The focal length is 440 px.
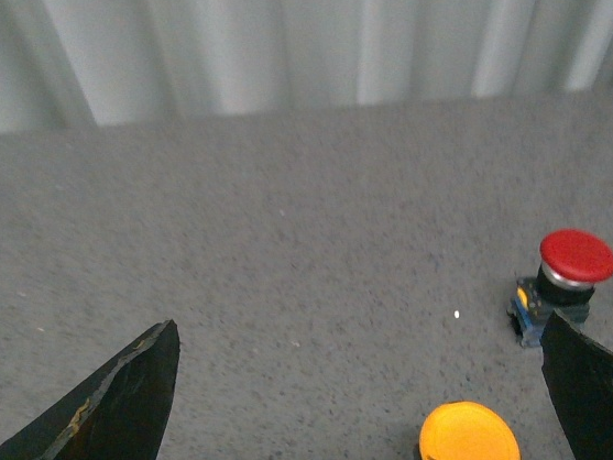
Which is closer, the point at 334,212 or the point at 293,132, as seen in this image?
the point at 334,212

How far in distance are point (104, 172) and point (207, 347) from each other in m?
0.258

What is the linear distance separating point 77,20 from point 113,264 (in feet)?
0.880

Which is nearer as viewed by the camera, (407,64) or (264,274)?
(264,274)

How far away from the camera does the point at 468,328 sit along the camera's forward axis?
0.292m

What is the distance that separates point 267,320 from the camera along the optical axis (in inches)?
12.08

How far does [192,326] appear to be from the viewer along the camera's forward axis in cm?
30.7

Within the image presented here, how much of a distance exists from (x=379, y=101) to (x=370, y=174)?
0.145 m

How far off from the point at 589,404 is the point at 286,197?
0.340 metres

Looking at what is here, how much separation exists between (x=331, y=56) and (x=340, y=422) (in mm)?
394

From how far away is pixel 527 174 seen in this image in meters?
0.412

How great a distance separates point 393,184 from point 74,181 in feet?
1.050

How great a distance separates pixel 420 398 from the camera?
259 millimetres

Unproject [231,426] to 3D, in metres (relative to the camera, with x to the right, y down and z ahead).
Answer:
(-0.044, 0.114, 0.253)

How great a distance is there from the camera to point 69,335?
0.308 metres

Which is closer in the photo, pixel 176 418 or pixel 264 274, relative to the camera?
pixel 176 418

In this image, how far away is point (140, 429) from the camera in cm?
8.1

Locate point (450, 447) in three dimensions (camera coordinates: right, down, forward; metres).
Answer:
(0.057, 0.085, 0.169)

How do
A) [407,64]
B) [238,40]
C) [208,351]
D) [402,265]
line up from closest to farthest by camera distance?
[208,351] < [402,265] < [238,40] < [407,64]

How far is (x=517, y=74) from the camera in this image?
0.525 metres

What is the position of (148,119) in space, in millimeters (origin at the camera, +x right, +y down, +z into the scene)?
(-193, -135, 539)

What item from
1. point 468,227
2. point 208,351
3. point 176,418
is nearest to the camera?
point 176,418

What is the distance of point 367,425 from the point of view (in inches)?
9.80
